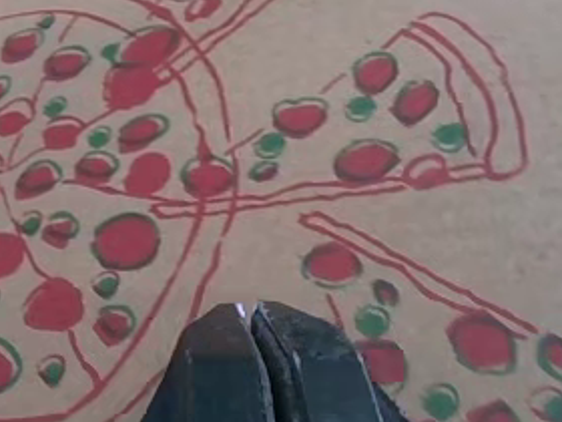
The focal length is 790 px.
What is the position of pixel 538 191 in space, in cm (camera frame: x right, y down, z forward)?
(3.3, -0.2, 10.8)

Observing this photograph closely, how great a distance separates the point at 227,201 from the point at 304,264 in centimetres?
1.7

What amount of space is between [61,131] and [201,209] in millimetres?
33

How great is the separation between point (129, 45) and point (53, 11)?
0.87 inches

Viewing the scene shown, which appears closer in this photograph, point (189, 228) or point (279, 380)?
point (279, 380)

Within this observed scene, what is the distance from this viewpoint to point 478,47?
12.4 centimetres

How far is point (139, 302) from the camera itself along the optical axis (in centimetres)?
11.2

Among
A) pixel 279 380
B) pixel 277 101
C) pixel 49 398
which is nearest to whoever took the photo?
pixel 279 380

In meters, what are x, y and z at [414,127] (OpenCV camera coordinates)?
(0.019, -0.012, 0.119)

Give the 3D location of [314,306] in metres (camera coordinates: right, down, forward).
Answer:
(0.004, 0.013, 0.106)

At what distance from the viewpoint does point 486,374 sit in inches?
3.76

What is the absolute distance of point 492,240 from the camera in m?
0.106

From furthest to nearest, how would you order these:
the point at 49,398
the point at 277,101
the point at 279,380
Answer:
the point at 277,101 → the point at 49,398 → the point at 279,380

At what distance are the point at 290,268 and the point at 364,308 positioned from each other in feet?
0.040

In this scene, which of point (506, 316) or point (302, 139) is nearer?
point (506, 316)

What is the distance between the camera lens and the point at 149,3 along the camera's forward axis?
0.148 meters

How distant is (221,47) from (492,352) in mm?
70

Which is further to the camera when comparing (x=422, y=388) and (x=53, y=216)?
(x=53, y=216)

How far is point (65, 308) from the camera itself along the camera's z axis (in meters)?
0.114

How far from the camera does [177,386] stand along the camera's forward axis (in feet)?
0.261

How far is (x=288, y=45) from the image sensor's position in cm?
13.4

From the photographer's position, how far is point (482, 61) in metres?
0.123
